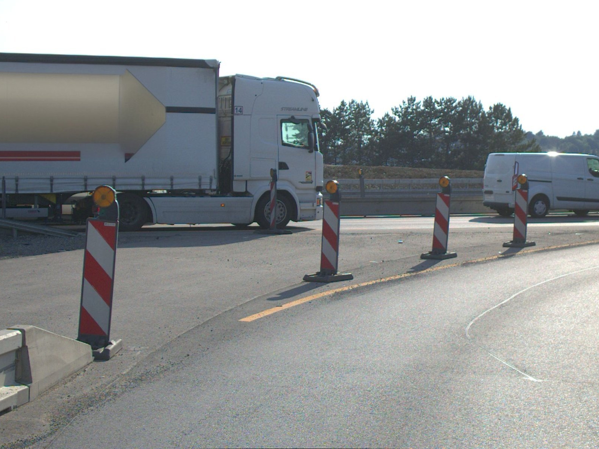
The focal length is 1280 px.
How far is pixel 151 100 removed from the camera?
2983 cm

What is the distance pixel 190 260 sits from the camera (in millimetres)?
21978

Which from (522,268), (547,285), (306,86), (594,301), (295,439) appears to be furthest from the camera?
(306,86)

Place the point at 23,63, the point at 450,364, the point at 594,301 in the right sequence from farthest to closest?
the point at 23,63 → the point at 594,301 → the point at 450,364

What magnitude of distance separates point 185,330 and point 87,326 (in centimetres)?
103

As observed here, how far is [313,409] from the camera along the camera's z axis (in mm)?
9122

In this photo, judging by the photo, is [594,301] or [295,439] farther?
[594,301]

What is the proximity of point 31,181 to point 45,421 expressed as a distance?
21.0 metres

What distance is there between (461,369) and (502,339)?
7.30 feet

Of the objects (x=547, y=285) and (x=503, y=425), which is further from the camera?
(x=547, y=285)

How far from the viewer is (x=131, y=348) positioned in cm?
1169

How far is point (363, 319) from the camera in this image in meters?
14.9

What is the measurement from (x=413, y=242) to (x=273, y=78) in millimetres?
6768

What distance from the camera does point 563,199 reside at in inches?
1534

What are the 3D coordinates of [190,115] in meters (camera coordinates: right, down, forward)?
(-2.57, -2.57, 30.24)

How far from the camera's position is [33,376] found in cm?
888

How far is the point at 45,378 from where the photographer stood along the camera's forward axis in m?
9.03

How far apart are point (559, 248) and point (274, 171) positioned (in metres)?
7.91

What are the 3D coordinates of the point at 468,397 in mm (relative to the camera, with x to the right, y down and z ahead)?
(1301, 1321, 9897)

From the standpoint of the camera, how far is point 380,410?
914cm

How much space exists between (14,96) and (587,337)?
17.9 metres

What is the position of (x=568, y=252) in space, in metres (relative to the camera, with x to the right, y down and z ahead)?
(5.32, 0.55, 25.43)

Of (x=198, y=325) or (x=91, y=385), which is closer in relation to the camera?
(x=91, y=385)
